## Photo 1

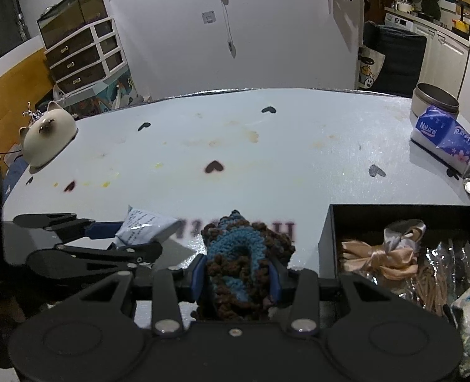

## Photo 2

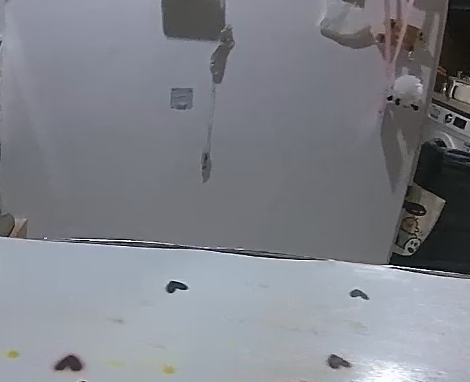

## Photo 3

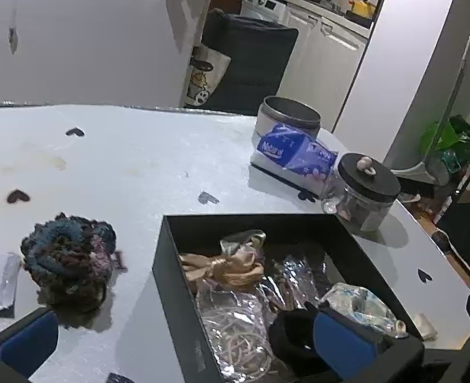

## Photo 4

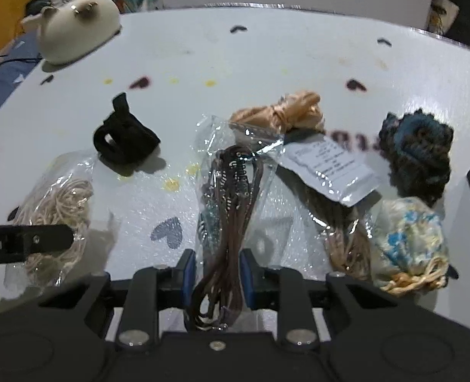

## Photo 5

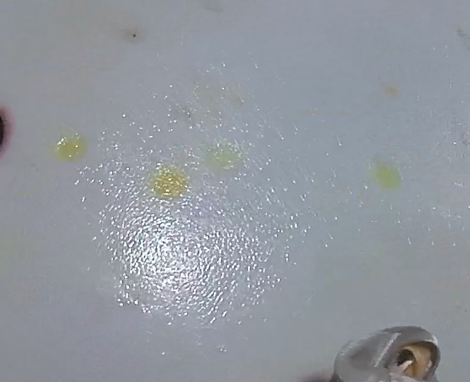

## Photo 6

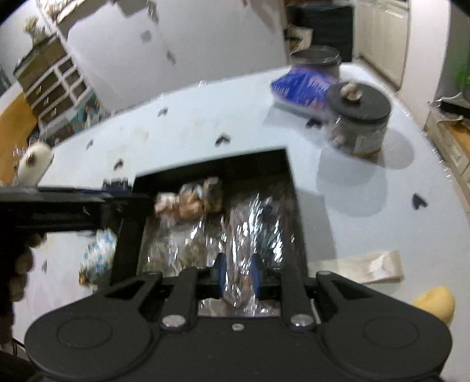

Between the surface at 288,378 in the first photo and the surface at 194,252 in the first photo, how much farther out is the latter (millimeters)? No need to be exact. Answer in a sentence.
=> I'd say 214 millimetres.
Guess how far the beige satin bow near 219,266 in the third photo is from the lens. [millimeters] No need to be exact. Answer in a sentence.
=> It's about 351 millimetres away.
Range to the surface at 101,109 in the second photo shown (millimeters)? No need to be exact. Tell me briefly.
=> Roughly 1251 millimetres.
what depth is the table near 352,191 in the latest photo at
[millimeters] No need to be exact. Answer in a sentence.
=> The depth is 261 millimetres.
